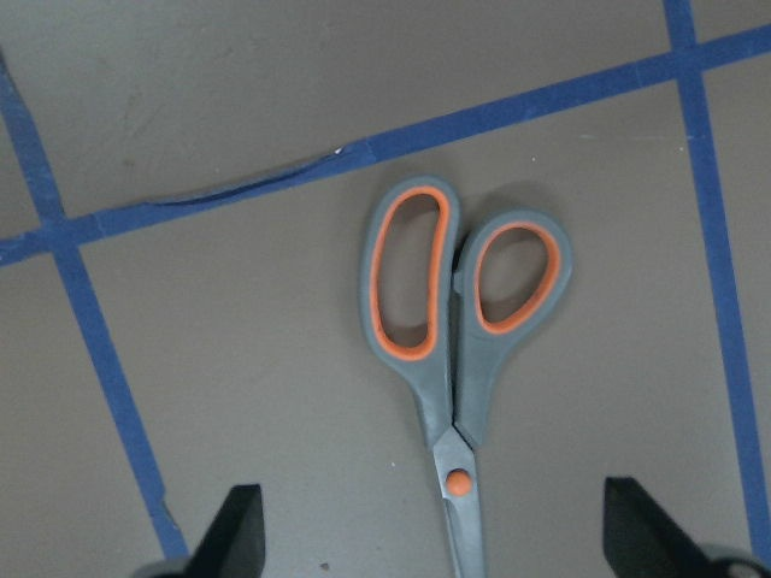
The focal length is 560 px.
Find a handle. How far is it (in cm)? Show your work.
Location: (422, 364)
Edges: (360, 308), (448, 311)
Size in the image = √((448 − 360)² + (311 − 308)²) = 88 px
Physical size ≈ 3.2 cm
Depth = focal length × physical size ÷ size in the image = 560 × 3.2 ÷ 88 = 20.4 cm
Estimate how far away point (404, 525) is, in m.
0.227
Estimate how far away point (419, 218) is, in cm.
20.6
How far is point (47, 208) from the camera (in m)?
0.199
